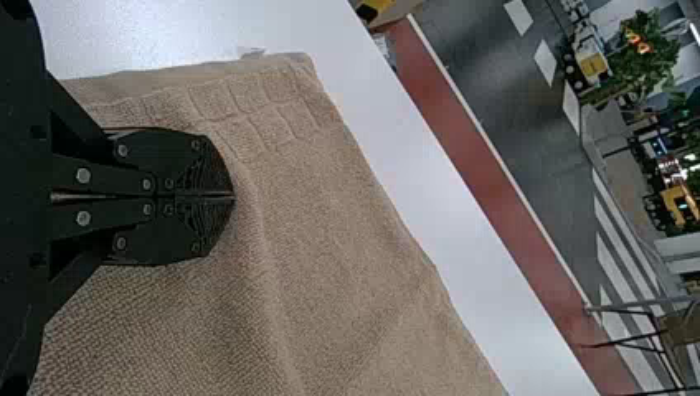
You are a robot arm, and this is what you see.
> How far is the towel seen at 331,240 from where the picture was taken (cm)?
approximately 24.6 cm
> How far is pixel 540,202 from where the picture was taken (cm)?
approximately 321.9 cm
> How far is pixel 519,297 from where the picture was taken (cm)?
approximately 41.1 cm
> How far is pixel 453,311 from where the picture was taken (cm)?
approximately 31.4 cm
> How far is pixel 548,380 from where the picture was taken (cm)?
approximately 39.1 cm
